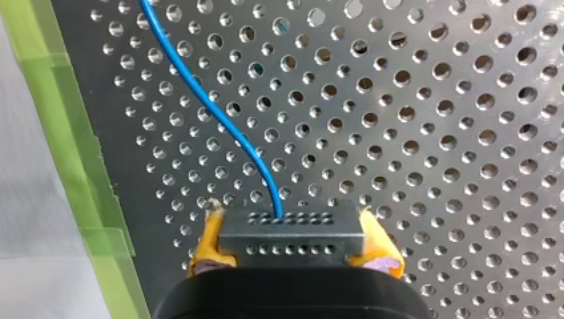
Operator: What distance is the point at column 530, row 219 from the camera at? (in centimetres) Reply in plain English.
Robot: The point at column 530, row 219 has a depth from the camera of 23.4 cm.
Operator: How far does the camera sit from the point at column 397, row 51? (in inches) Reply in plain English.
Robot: Seen from the camera, the point at column 397, row 51 lies at a depth of 8.4 in.
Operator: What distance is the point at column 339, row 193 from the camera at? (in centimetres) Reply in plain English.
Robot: The distance from the camera to the point at column 339, row 193 is 25.3 cm.
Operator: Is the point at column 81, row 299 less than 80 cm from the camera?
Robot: Yes
